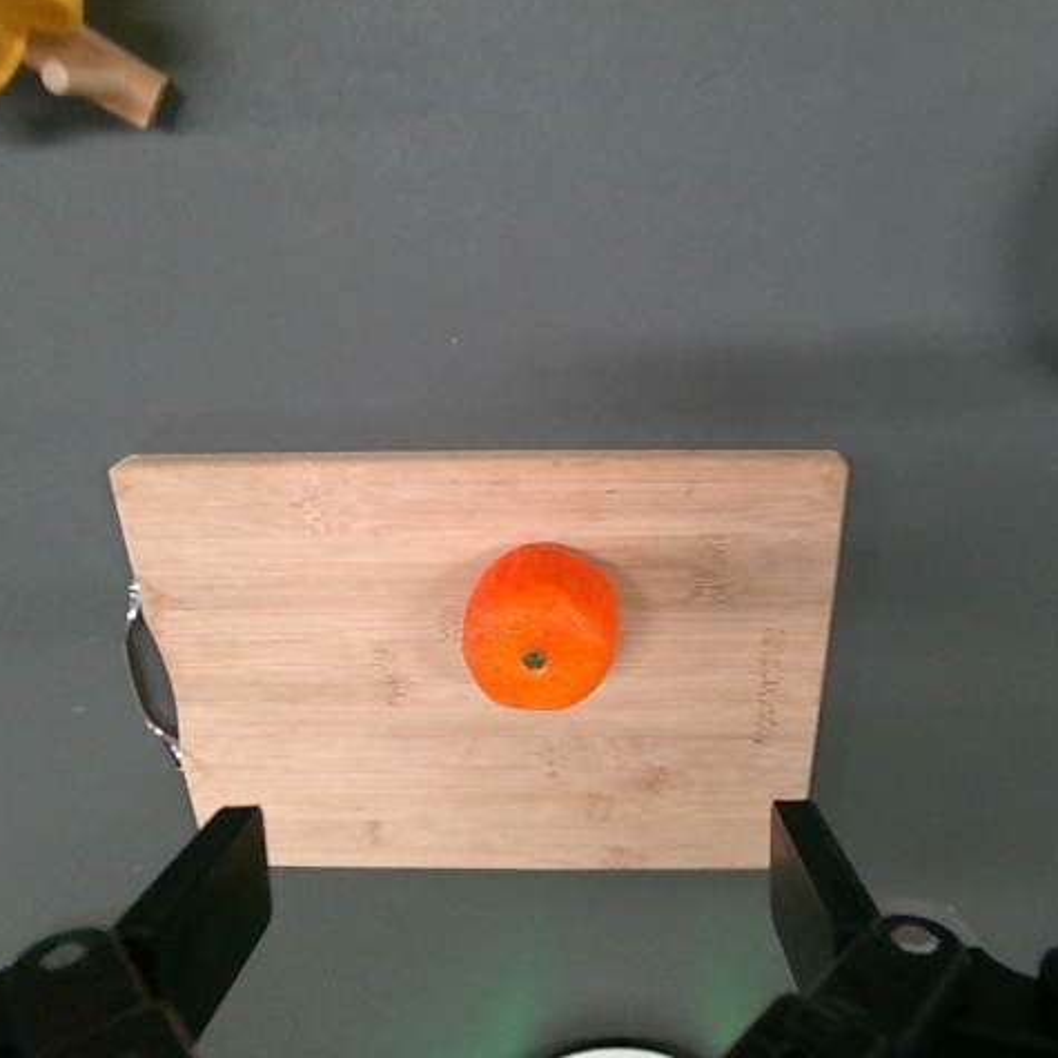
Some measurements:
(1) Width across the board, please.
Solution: 32.6 cm.
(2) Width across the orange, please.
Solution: 6.6 cm.
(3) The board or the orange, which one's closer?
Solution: The orange.
